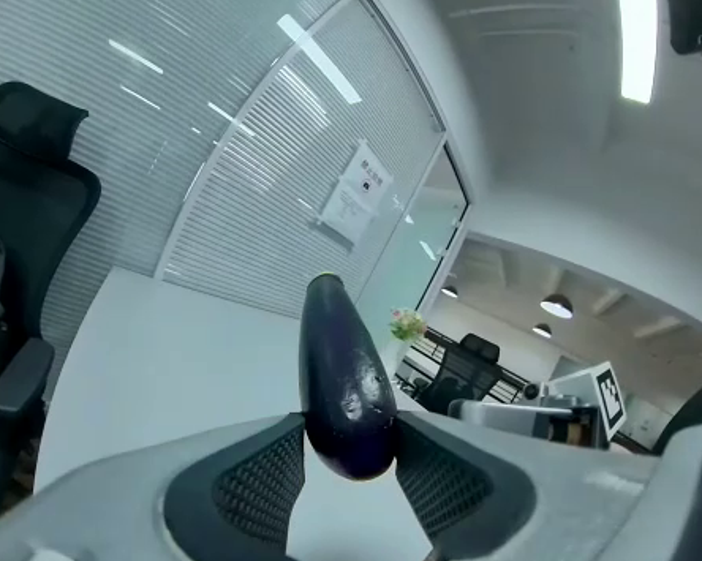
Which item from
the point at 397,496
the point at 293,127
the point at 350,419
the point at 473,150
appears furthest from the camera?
the point at 473,150

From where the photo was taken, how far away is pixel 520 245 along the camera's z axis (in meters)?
1.981

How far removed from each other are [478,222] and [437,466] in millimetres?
2676

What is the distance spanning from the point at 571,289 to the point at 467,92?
510.2cm

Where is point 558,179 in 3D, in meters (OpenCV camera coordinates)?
(2.175, -1.109, 1.948)

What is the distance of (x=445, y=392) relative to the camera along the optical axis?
5.722 ft

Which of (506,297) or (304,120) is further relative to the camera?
(506,297)

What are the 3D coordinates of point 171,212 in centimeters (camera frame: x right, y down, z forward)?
(-63.8, -25.0, 73.0)

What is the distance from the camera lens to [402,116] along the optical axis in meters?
1.290

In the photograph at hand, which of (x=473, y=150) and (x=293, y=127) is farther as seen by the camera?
(x=473, y=150)

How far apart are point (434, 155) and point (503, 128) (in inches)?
65.37

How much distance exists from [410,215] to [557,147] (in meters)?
2.252

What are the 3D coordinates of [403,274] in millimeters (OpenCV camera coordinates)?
(417, -52, 1853)

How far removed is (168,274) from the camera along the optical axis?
0.769m

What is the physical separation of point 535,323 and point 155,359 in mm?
6291

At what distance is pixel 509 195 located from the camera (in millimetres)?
2204

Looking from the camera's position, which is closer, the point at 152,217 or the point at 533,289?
the point at 152,217

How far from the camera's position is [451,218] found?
216.7 centimetres

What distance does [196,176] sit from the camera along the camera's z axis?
2.453ft

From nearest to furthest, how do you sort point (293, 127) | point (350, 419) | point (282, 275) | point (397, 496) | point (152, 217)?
point (350, 419) → point (397, 496) → point (152, 217) → point (293, 127) → point (282, 275)

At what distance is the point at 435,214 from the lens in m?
1.932

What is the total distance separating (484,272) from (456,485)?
242.75 inches

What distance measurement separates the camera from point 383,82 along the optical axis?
1117 millimetres
